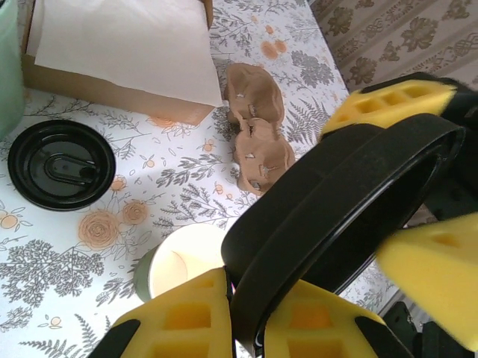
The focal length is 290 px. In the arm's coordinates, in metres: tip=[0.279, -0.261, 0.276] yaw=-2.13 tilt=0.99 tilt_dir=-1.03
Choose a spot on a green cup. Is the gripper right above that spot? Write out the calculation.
Green cup: at (12, 102)
Where the gripper would land: (102, 295)
Offset right in the picture ≈ -0.110 m
Offset up in the picture ≈ 0.160 m
Picture right, in the arm's axes = (cos(yaw), sin(yaw)) = (cos(-2.13), sin(-2.13)) = (-0.531, -0.848)
Picture up, in the arm's axes = (-sin(yaw), cos(yaw)) = (0.848, -0.531)
Move = offset right × picture right + offset up × picture up = -0.110 × (-0.531, -0.848) + 0.160 × (0.848, -0.531) = (0.194, 0.008) m
New position = tip + move = (0.279, -0.261) + (0.194, 0.008) = (0.473, -0.253) m
Distance to move = √(0.194² + 0.008²) = 0.194 m
Lined up (within 0.02 m)? 0.194 ≥ 0.02, so no
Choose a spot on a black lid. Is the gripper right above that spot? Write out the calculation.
Black lid: at (62, 164)
Where the gripper would land: (102, 295)
Offset right in the picture ≈ -0.062 m
Offset up in the picture ≈ 0.123 m
Picture right, in the arm's axes = (cos(yaw), sin(yaw)) = (cos(-2.13), sin(-2.13)) = (-0.531, -0.848)
Picture up, in the arm's axes = (-sin(yaw), cos(yaw)) = (0.848, -0.531)
Move = offset right × picture right + offset up × picture up = -0.062 × (-0.531, -0.848) + 0.123 × (0.848, -0.531) = (0.137, -0.013) m
New position = tip + move = (0.279, -0.261) + (0.137, -0.013) = (0.416, -0.274) m
Distance to move = √(0.137² + (-0.013)²) = 0.138 m
Lined up (within 0.02 m)? 0.138 ≥ 0.02, so no
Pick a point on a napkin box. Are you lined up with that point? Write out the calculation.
Napkin box: at (84, 87)
Where the gripper would land: (102, 295)
Offset right in the picture ≈ -0.059 m
Offset up in the picture ≈ 0.210 m
Picture right, in the arm's axes = (cos(yaw), sin(yaw)) = (cos(-2.13), sin(-2.13)) = (-0.531, -0.848)
Picture up, in the arm's axes = (-sin(yaw), cos(yaw)) = (0.848, -0.531)
Move = offset right × picture right + offset up × picture up = -0.059 × (-0.531, -0.848) + 0.210 × (0.848, -0.531) = (0.209, -0.061) m
New position = tip + move = (0.279, -0.261) + (0.209, -0.061) = (0.488, -0.322) m
Distance to move = √(0.209² + (-0.061)²) = 0.218 m
Lined up (within 0.02 m)? 0.218 ≥ 0.02, so no
